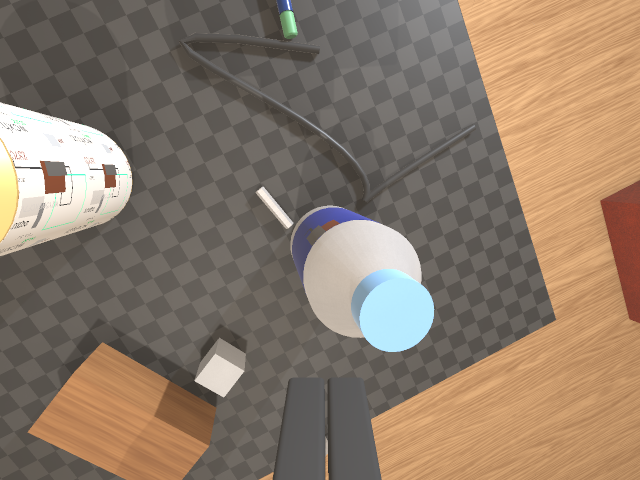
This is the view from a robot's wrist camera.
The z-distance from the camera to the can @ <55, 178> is 14.6 cm.
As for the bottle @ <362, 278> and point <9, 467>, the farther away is point <9, 467>.
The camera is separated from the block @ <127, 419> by 22.6 cm.
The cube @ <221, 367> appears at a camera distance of 24.6 cm.
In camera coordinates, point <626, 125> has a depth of 115.3 cm.
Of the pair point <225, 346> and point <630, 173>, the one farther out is point <630, 173>.
